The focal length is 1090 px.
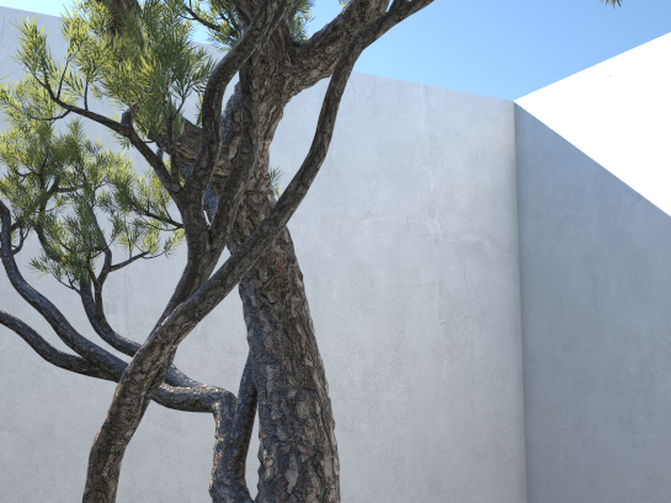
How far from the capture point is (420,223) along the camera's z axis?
579cm

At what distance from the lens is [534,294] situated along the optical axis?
598cm

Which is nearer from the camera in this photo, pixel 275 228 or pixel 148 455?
pixel 275 228

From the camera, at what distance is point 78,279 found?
2380mm

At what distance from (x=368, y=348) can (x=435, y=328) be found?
438 millimetres

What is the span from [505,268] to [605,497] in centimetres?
137

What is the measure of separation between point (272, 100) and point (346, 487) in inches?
145

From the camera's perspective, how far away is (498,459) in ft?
19.1

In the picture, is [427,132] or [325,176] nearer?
[325,176]

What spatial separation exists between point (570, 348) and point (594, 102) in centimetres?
125

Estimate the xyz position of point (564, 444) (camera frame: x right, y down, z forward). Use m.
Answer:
(1.20, 1.01, 5.67)

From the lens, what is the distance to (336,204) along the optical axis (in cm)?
553

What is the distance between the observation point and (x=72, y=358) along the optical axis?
2166mm

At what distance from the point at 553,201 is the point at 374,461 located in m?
1.71

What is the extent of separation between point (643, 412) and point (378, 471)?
1310 millimetres

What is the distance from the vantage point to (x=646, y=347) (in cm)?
529

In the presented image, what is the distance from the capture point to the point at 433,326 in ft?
18.8

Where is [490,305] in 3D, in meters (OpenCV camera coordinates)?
(0.84, 0.30, 5.96)

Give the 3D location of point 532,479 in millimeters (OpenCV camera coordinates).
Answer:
(1071, 1230, 5851)

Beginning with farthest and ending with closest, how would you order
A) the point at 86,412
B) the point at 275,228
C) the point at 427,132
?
the point at 427,132
the point at 86,412
the point at 275,228

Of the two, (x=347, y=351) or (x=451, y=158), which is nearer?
(x=347, y=351)

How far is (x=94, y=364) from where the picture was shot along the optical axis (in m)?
2.14

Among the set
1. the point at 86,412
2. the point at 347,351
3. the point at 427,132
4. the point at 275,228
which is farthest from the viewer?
the point at 427,132
